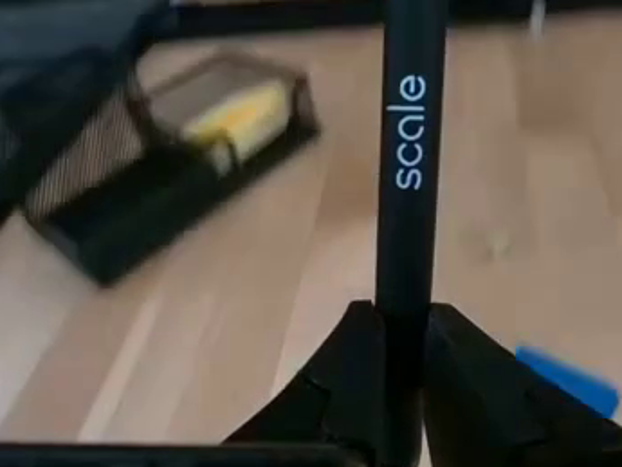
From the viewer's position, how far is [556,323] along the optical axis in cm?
29.6

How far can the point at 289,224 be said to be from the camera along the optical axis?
39.3 cm

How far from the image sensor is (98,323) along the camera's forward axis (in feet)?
1.166

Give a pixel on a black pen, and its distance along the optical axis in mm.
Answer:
[401, 170], 96 mm

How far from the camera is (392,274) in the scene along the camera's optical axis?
99mm

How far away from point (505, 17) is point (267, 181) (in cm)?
30.7

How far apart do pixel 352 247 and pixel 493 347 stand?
282 mm

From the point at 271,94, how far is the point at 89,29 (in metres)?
3.025

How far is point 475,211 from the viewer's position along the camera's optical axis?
14.54 inches

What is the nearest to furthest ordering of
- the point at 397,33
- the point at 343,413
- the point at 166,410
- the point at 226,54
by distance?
the point at 343,413
the point at 397,33
the point at 166,410
the point at 226,54

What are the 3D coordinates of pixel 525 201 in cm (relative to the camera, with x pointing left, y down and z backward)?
(-13.9, -2.1, -36.8)

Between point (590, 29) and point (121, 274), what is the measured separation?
0.457m

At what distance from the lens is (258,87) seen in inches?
18.77

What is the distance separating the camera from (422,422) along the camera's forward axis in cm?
10.5

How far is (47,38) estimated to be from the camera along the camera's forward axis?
122.17 inches

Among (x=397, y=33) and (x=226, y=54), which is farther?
(x=226, y=54)

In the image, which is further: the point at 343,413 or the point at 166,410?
the point at 166,410

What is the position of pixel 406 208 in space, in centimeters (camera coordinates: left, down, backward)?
(-1.6, -0.4, -9.7)
